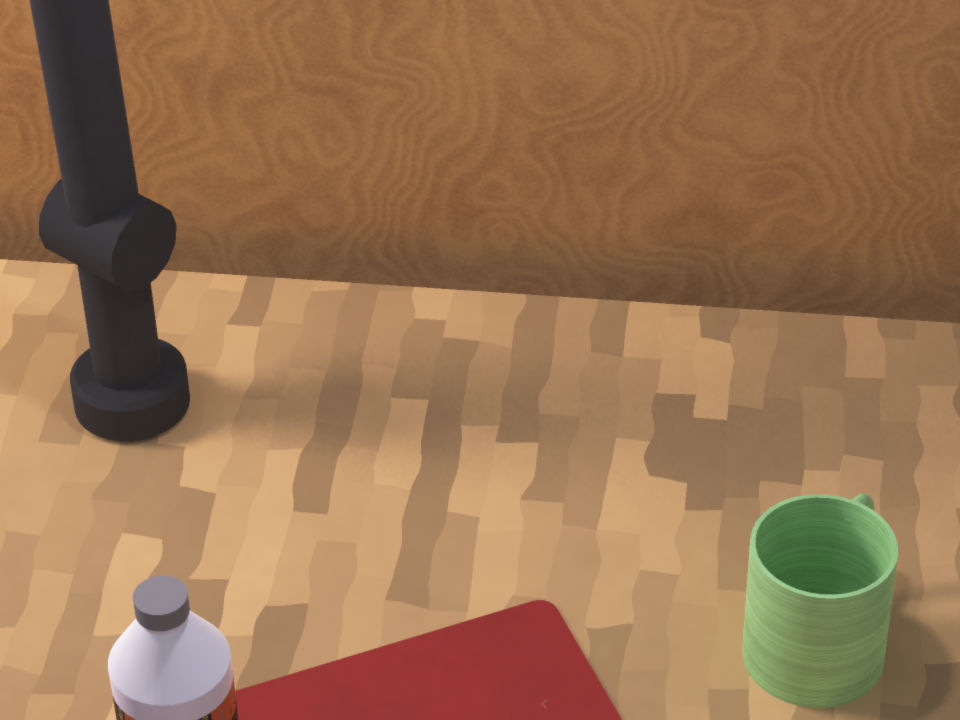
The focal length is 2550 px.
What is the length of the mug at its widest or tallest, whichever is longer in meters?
0.13 metres.
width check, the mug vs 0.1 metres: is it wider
No.
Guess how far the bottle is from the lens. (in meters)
1.40 metres.
